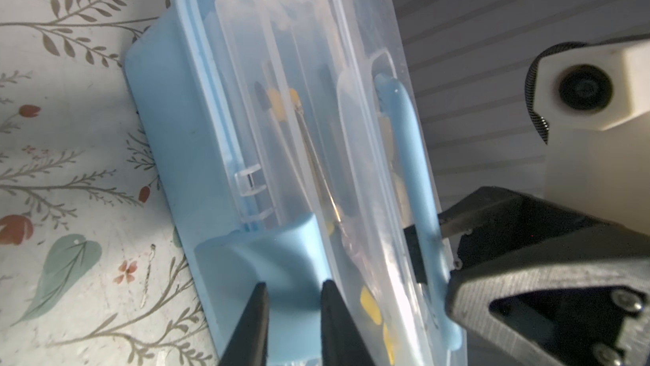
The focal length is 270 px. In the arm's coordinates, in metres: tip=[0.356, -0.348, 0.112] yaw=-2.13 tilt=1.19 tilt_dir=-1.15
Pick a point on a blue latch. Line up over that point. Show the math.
Blue latch: at (275, 255)
Where the gripper would land: (292, 298)
Error right in the picture ≈ -0.012 m
Error up in the picture ≈ 0.012 m
Picture right, in the arm's axes = (cos(yaw), sin(yaw)) = (cos(-2.13), sin(-2.13)) = (-0.531, -0.848)
Picture up, in the arm's axes = (-sin(yaw), cos(yaw)) = (0.848, -0.531)
Move = error right × picture right + error up × picture up = -0.012 × (-0.531, -0.848) + 0.012 × (0.848, -0.531) = (0.017, 0.004) m
Goal = tip + move = (0.356, -0.348) + (0.017, 0.004) = (0.373, -0.344) m
Distance to move = √(0.017² + 0.004²) = 0.017 m
Lined up before moving (within 0.02 m)? 0.017 < 0.02, so yes
